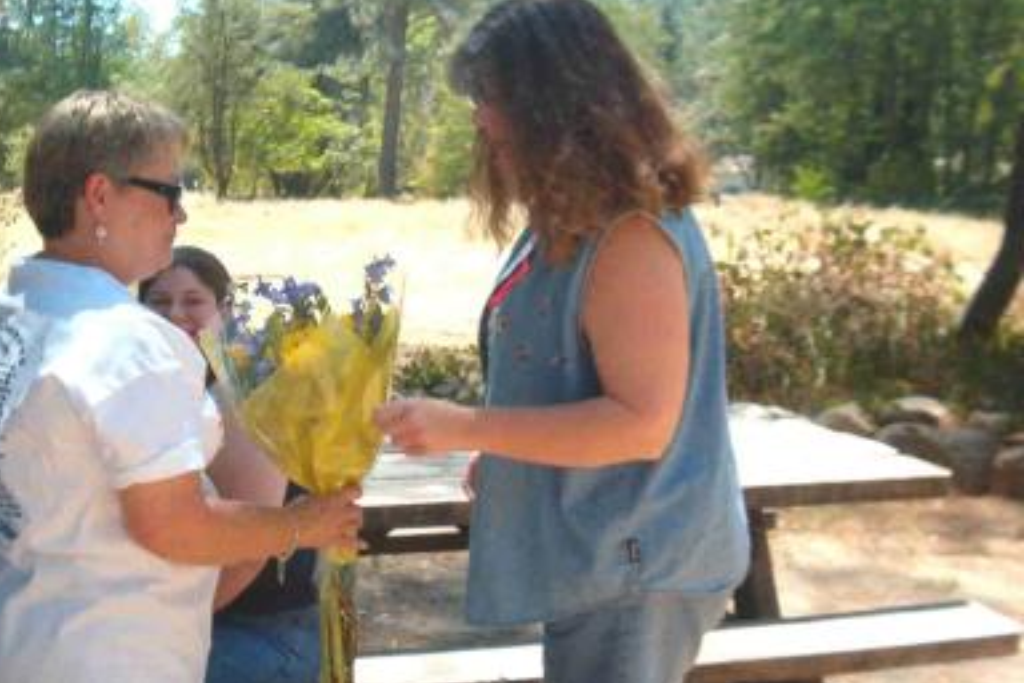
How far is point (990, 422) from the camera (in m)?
7.133
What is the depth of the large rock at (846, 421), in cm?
707.8
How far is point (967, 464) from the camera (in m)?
6.879
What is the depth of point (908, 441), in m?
6.930
